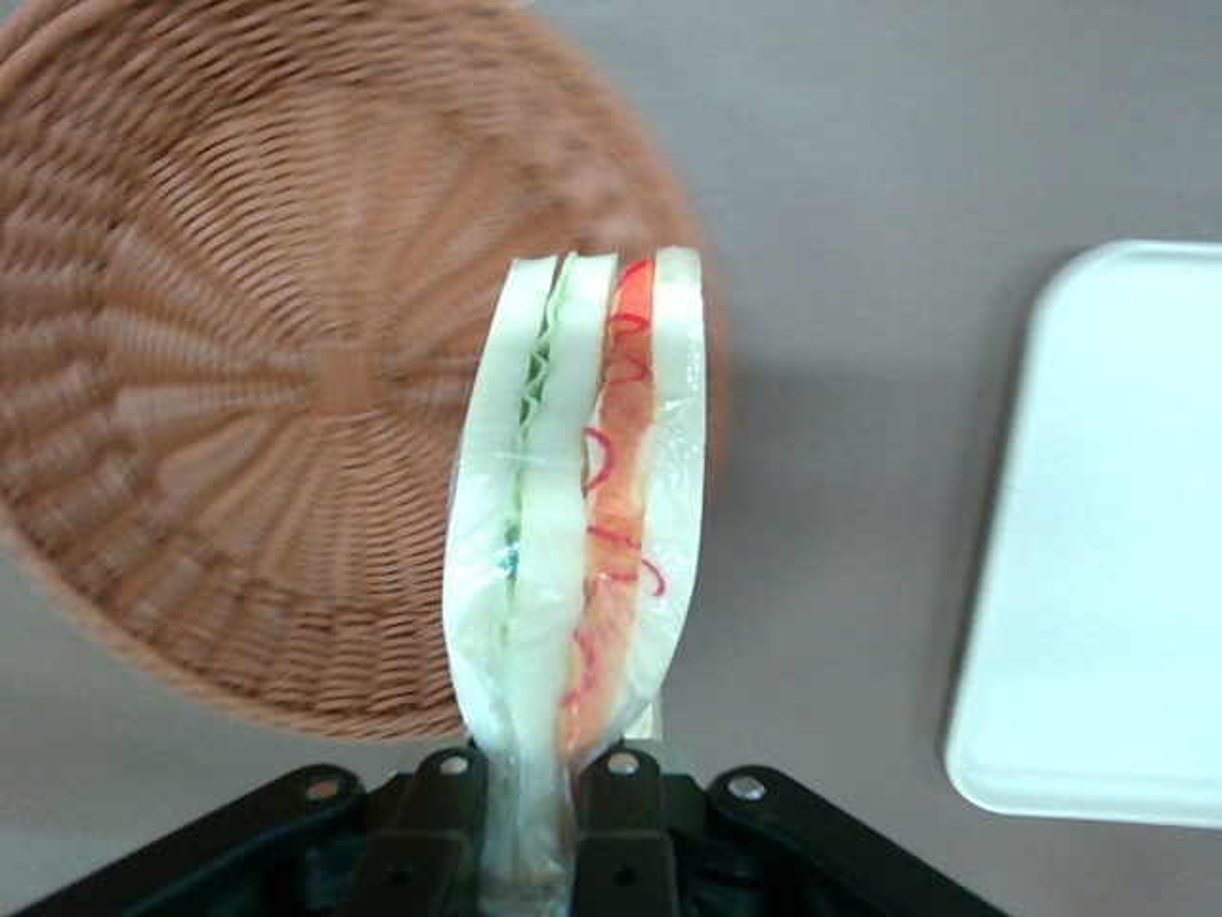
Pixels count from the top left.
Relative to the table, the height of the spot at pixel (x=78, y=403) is 2 centimeters.
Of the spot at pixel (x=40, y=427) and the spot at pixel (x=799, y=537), the spot at pixel (x=40, y=427) is higher.
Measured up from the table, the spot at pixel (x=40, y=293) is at 3 centimeters.
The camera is 31 centimeters above the table.
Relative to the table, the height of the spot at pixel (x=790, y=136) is 0 centimeters.
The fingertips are 17 centimeters off the table.
